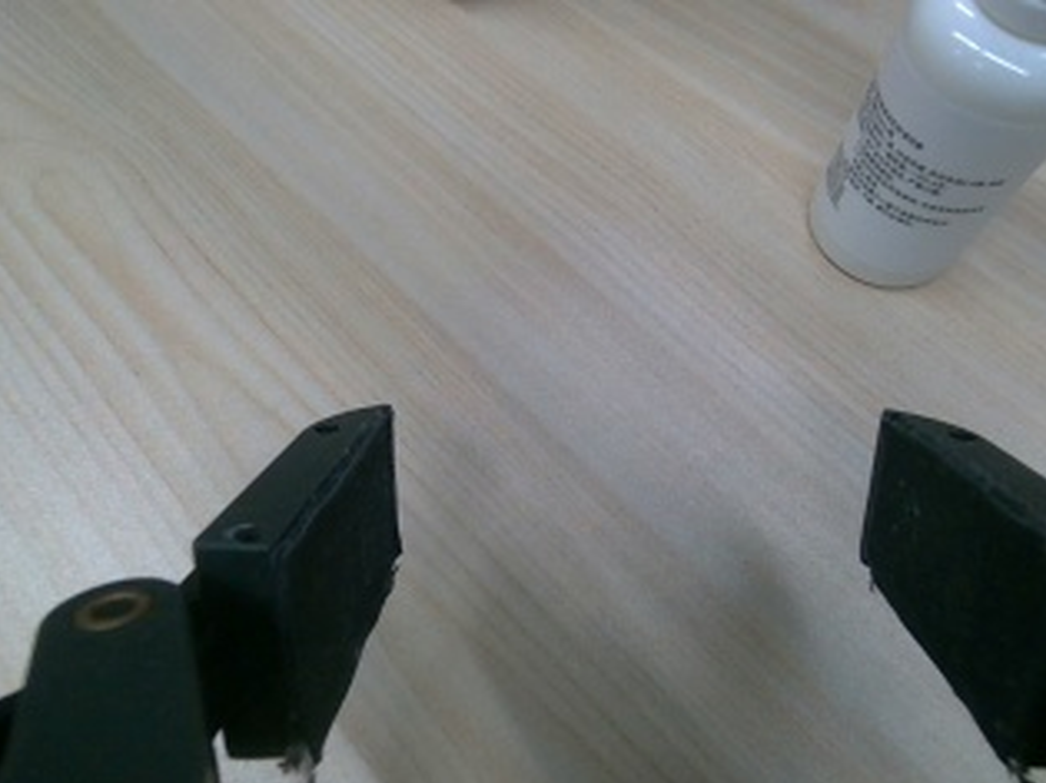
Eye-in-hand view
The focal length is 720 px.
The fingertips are 0.7 in off the table.
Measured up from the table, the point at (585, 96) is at 0.0 in.
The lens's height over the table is 4.9 in.
